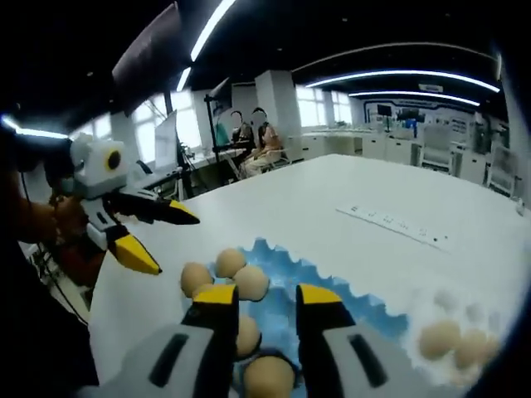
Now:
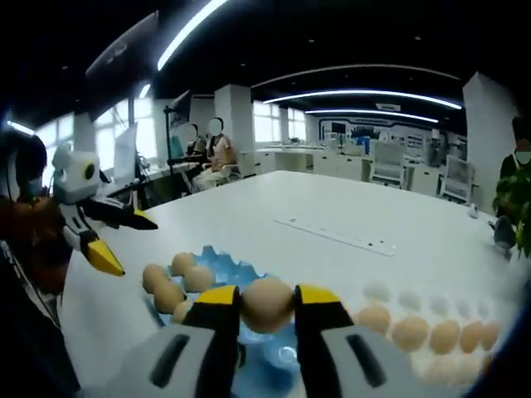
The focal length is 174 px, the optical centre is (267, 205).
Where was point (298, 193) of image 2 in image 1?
[354, 179]
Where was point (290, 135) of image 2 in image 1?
[336, 119]
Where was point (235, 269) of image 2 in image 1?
[293, 269]
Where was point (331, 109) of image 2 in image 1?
[375, 91]
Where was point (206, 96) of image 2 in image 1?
[246, 84]
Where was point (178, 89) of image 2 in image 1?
[217, 78]
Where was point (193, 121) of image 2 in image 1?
[236, 108]
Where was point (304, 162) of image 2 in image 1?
[353, 146]
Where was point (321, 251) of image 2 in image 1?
[385, 247]
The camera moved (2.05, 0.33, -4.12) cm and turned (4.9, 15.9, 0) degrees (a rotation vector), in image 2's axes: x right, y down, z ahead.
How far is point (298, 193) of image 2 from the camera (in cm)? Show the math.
Match in image 1: (354, 179)
Lens distortion: too large to triangulate
Depth ≈ 66.2 cm
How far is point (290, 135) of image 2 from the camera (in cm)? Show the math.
Match in image 1: (336, 119)
Lens distortion: too large to triangulate
Depth ≈ 595.2 cm
